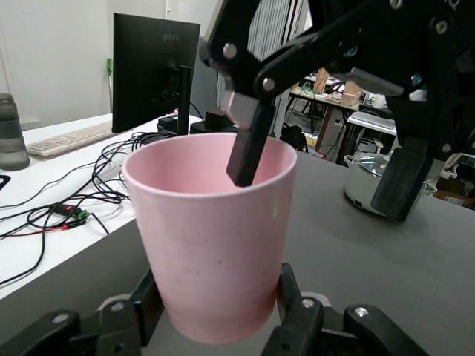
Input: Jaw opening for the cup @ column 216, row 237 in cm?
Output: 5.9
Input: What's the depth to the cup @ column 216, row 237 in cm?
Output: 9.5
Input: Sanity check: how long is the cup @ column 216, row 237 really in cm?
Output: 9.7
